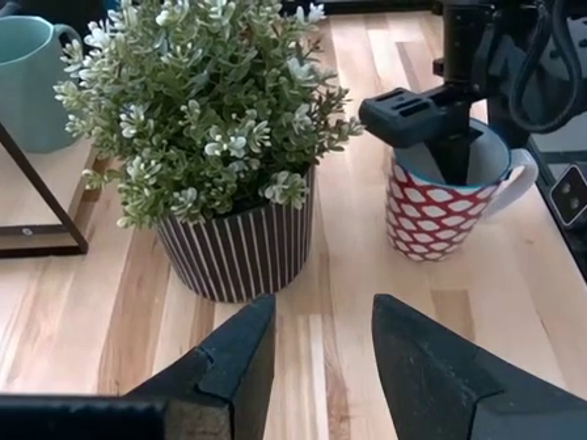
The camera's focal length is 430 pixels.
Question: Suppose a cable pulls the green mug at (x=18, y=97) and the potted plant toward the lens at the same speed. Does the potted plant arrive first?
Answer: yes

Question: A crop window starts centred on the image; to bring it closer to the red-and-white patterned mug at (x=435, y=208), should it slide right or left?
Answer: right

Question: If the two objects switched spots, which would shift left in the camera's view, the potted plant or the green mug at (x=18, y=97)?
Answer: the potted plant

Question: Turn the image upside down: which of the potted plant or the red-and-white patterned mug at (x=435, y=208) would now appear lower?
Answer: the potted plant

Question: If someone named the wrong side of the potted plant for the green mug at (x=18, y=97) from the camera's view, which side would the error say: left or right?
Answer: right

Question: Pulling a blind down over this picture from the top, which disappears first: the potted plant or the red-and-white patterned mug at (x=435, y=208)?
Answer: the potted plant

